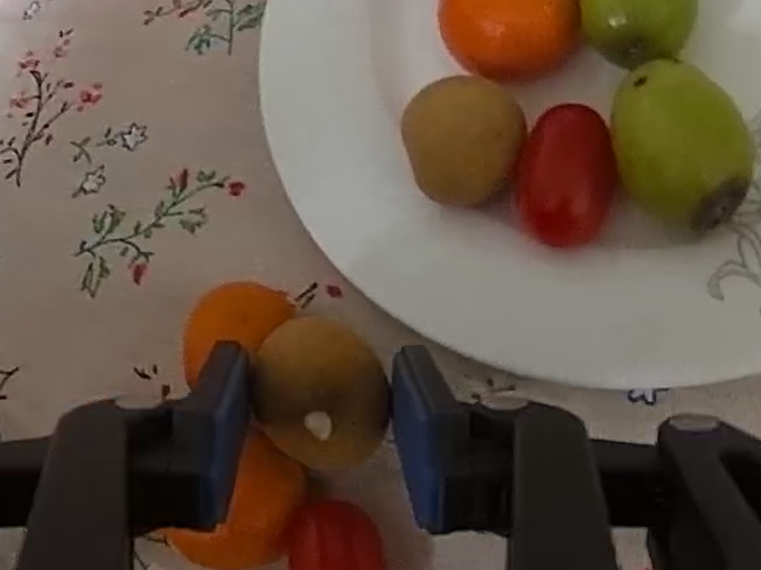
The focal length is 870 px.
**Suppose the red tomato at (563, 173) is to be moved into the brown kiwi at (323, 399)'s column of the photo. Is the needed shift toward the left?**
yes

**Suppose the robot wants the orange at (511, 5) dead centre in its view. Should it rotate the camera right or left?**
right

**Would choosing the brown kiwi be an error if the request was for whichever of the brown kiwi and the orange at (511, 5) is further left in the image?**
no

